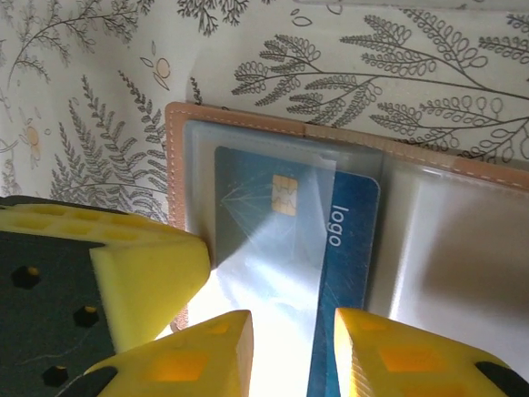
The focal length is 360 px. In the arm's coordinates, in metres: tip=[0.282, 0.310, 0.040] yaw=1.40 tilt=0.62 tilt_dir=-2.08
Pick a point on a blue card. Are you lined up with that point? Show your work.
Blue card: at (351, 218)
Where the gripper would land, going straight down: (322, 300)
Error right in the picture: about 0.008 m
Error up in the picture: about 0.026 m
Picture right, in the arm's axes = (cos(yaw), sin(yaw)) = (cos(1.40), sin(1.40)) = (0.170, 0.985)
Picture up, in the arm's axes = (-sin(yaw), cos(yaw)) = (-0.985, 0.170)
Move = error right * picture right + error up * picture up = 0.008 * (0.170, 0.985) + 0.026 * (-0.985, 0.170) = (-0.024, 0.012) m
Target = tip + move = (0.282, 0.310) + (-0.024, 0.012) = (0.258, 0.322) m
Length of the move = sqrt((-0.024)^2 + 0.012^2) = 0.027 m
Lined up (within 0.02 m)? 0.027 >= 0.02, so no
